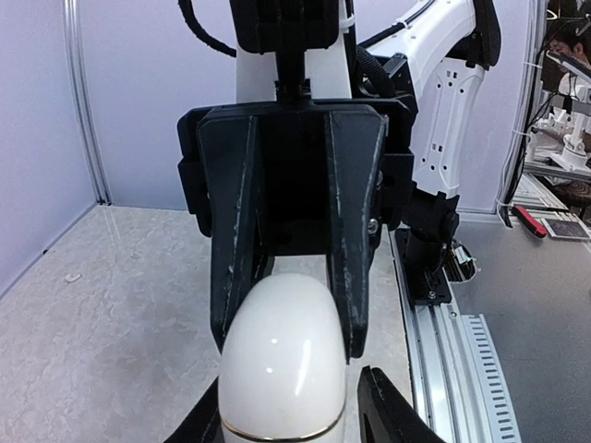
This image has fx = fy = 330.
Is pixel [188, 330] nearer the camera than pixel [306, 304] is? True or false?
False
Is pixel [137, 148] nearer the camera than pixel [64, 413] is? True or false?
False
Is pixel [118, 148] nearer the camera than pixel [388, 347] is? True or false?
False
Report the depth value at pixel [416, 202]. No need to be exact.
45 cm
